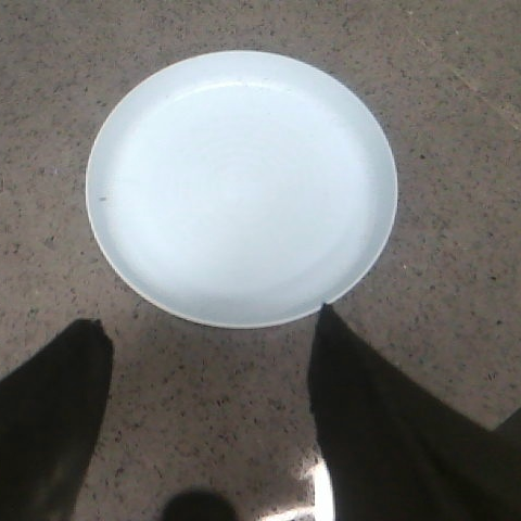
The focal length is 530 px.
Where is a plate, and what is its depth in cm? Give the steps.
Location: (242, 181)
Edge pixels: (86, 189), (396, 189)
Size in pixels = 396 − 86 = 310 px
Actual size ≈ 18.4 cm
Distance = focal length × actual size ÷ size in pixels = 530 × 18.4 ÷ 310 = 31.5 cm
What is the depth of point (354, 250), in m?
0.310
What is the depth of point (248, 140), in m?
0.344
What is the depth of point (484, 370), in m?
0.292
